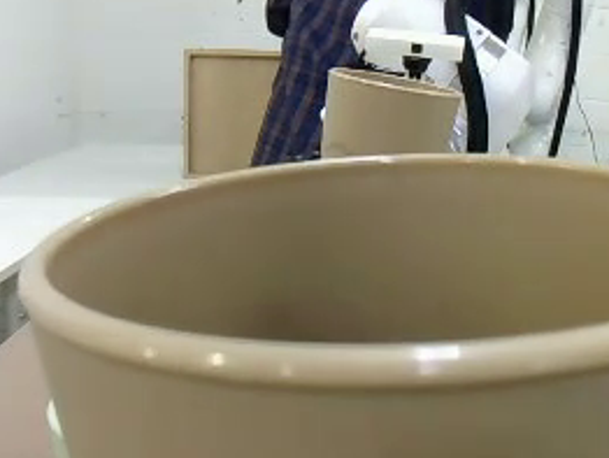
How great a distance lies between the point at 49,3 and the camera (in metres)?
3.288

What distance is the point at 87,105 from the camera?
367.5cm

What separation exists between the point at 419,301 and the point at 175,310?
37 millimetres

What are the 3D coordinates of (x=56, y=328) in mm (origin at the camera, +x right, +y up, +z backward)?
(-21, -8, -69)

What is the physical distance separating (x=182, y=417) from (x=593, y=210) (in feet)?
0.226

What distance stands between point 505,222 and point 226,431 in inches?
2.70

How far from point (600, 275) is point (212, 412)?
0.219 ft

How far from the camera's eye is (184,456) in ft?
0.209

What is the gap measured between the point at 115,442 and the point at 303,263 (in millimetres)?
58

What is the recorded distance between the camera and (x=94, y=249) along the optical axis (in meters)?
0.100

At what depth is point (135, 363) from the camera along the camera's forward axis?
2.47 inches

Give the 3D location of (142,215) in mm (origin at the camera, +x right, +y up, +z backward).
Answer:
(-21, 2, -107)

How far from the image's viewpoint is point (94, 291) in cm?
9.8

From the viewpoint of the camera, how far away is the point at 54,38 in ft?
11.090

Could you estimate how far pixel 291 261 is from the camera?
0.400 ft

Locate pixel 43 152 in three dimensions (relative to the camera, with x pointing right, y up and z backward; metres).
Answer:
(-1.049, 0.327, -3.293)

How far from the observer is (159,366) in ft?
0.202

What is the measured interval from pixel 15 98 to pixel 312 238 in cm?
309.0
